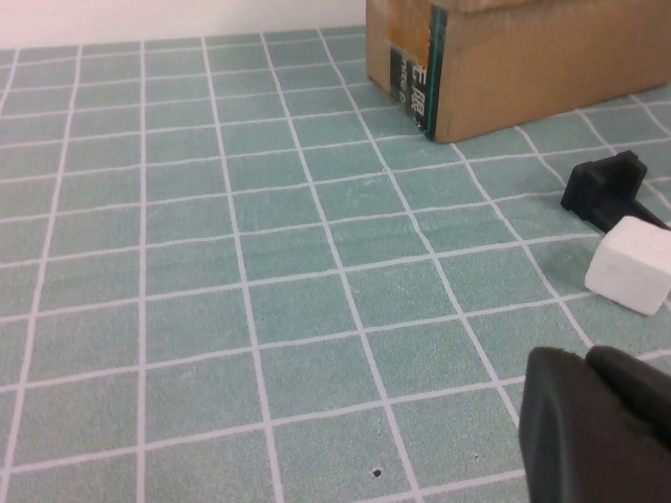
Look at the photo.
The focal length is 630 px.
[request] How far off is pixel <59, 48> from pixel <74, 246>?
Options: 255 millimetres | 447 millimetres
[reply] 255 millimetres
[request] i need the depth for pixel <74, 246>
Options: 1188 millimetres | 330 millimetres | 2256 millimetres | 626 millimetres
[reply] 330 millimetres
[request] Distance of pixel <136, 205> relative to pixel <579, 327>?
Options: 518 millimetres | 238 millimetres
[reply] 238 millimetres
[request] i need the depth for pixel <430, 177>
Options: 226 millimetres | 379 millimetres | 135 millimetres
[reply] 379 millimetres
